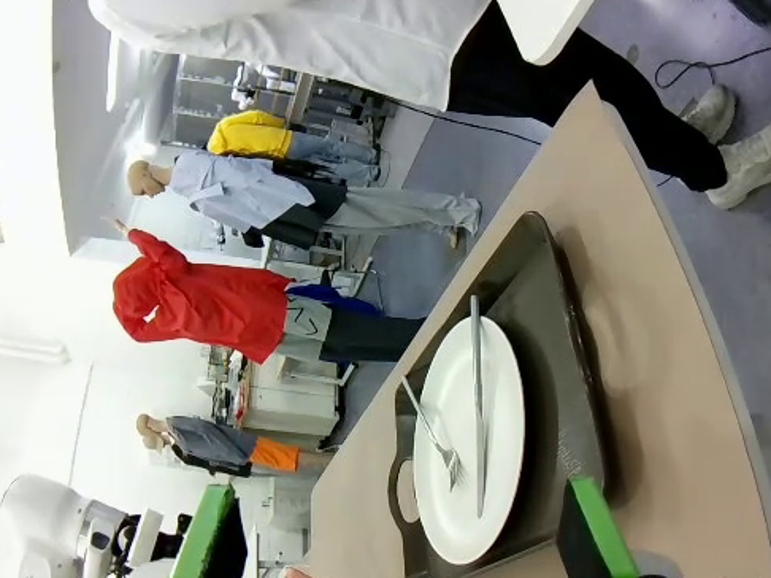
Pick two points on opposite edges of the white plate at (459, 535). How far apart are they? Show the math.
True size ~ 25.4 cm
Edge pixels: (469, 319), (469, 562)
Size in the image = 562 - 319 = 243 px
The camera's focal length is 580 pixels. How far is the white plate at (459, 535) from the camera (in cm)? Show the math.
Distance from the camera = focal length * true size / size in the image = 580 * 25.4 / 243 = 60.6 cm
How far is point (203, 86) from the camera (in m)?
4.313
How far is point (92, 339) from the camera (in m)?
5.133
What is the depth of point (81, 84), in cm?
313.5
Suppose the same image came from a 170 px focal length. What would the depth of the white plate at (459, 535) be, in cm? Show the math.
Distance from the camera = focal length * true size / size in the image = 170 * 25.4 / 243 = 17.8 cm
